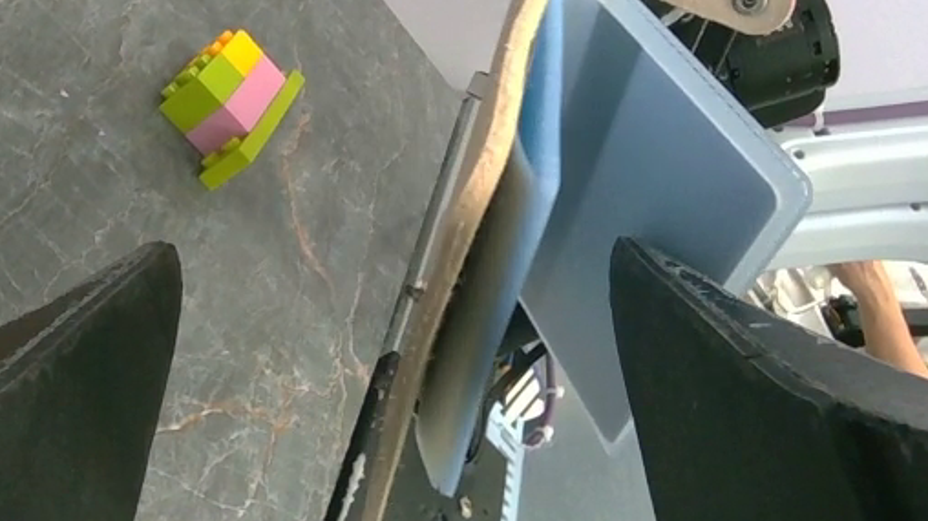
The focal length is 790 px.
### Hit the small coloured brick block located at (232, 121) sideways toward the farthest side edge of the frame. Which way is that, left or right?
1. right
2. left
1

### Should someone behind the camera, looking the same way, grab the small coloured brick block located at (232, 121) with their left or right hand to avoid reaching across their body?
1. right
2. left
2

